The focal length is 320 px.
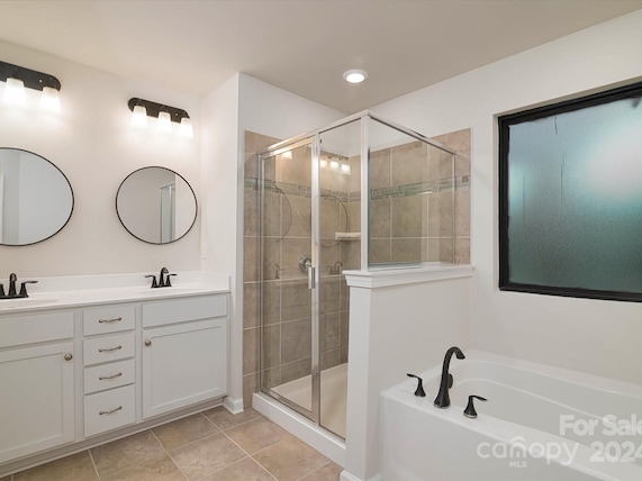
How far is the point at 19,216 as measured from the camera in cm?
210

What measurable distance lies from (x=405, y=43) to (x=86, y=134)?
7.67 ft

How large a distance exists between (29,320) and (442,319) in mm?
2390

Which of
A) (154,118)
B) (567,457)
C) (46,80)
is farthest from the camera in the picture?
(154,118)

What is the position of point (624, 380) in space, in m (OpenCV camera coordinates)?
(1.69, 0.78, 1.82)

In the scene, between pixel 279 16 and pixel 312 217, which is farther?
pixel 312 217

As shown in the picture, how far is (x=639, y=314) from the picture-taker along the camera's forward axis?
179 centimetres

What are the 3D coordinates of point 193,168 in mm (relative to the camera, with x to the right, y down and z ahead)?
(-1131, -645, 2853)

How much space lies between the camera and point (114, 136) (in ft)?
8.07

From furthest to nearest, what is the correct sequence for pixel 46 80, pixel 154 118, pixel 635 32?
1. pixel 154 118
2. pixel 46 80
3. pixel 635 32

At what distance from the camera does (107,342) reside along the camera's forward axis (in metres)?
1.94

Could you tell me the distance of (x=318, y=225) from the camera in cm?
223

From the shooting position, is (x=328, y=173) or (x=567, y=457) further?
(x=328, y=173)

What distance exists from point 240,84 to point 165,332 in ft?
6.15

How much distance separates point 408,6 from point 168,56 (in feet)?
5.28

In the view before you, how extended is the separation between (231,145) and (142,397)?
1.86 metres

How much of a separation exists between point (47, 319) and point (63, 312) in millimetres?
74

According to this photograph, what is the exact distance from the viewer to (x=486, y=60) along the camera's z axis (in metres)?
2.31

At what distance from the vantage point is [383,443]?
1.63 m

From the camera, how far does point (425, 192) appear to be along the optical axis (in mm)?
2427

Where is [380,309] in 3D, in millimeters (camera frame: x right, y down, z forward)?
(304, 355, 1660)

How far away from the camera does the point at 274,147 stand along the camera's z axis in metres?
2.46
